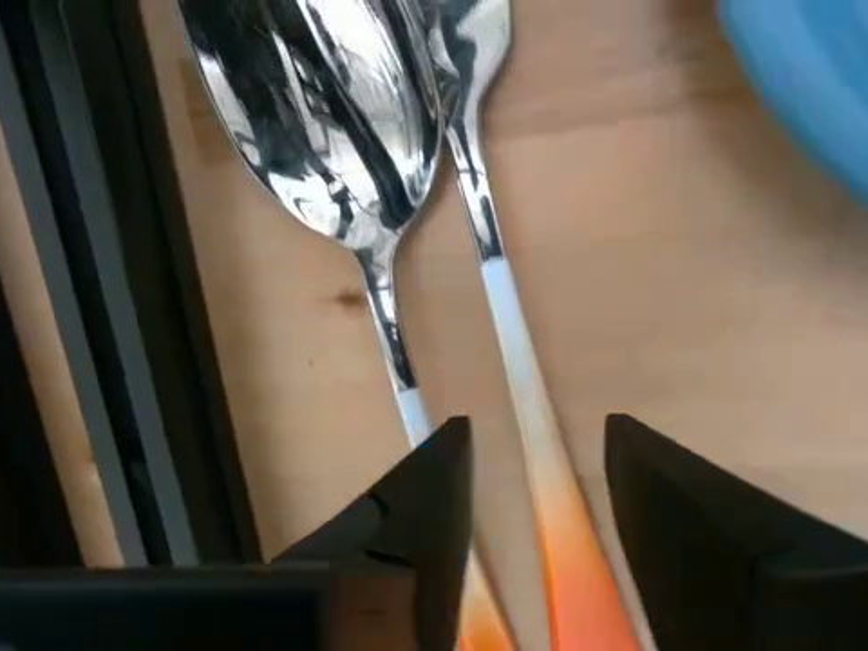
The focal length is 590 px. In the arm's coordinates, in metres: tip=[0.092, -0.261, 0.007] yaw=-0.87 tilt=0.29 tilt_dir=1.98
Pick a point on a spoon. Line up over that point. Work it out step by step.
Spoon: at (320, 125)
Where the gripper would land: (546, 404)
Error right in the image ≈ -0.050 m
Error up in the image ≈ 0.057 m
Image right, in the arm's axes = (cos(yaw), sin(yaw)) = (cos(-0.87), sin(-0.87)) = (0.645, -0.764)
Image up, in the arm's axes = (-sin(yaw), cos(yaw)) = (0.764, 0.645)
Move = error right * image right + error up * image up = -0.050 * (0.645, -0.764) + 0.057 * (0.764, 0.645) = (0.011, 0.075) m
Target = tip + move = (0.092, -0.261) + (0.011, 0.075) = (0.103, -0.186) m
Length of the move = sqrt(0.011^2 + 0.075^2) = 0.076 m
Lined up to begin with (within 0.02 m)? 0.076 >= 0.02, so no
